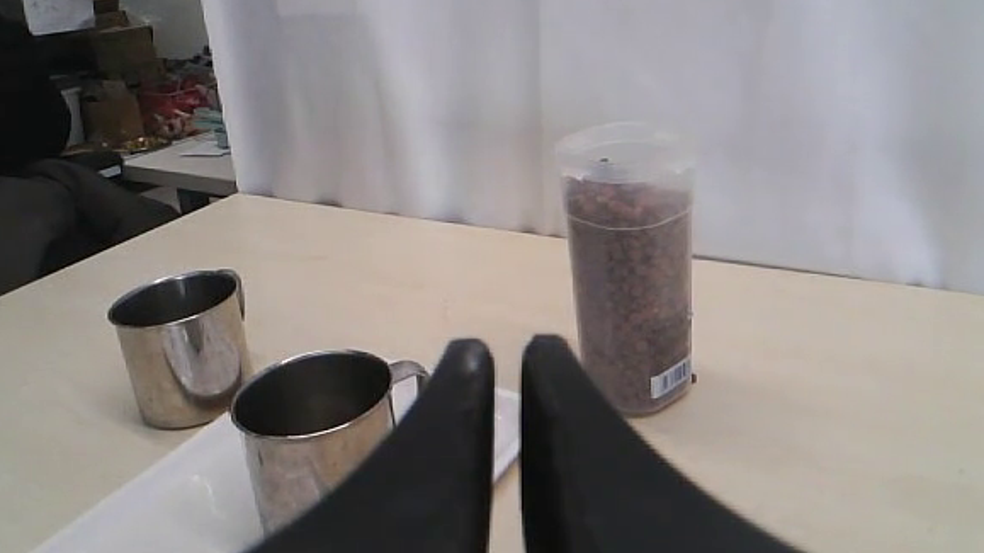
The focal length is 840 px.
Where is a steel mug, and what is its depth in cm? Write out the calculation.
Pixel: (177, 324)
Opposite edges: (167, 277), (214, 418)
Size in pixels = sqrt((214 - 167)**2 + (418 - 277)**2) = 149 px
Physical size ~ 10.0 cm
Distance = focal length * physical size / size in pixels = 840 * 10.0 / 149 = 56.4 cm
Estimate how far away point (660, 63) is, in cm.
69.2
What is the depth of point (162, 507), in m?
0.479
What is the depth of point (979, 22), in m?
0.565
